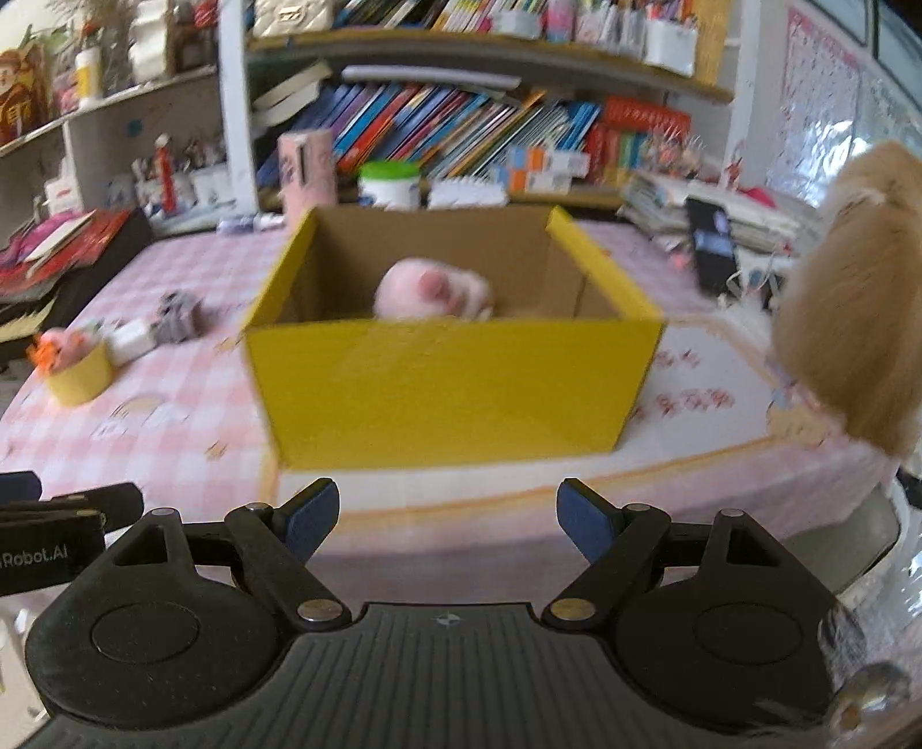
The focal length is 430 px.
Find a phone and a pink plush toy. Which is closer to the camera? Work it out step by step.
Phone: at (709, 222), depth ≈ 51.4 cm
Pink plush toy: at (418, 290), depth ≈ 33.6 cm
Comparison: 33.6 < 51.4
Closer: pink plush toy
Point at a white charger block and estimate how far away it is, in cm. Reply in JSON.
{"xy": [129, 341], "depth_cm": 35.4}
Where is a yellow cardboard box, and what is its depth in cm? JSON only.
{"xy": [548, 378], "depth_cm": 24.2}
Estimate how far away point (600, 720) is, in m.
0.04
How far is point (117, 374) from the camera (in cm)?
34.7
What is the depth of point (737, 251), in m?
0.52
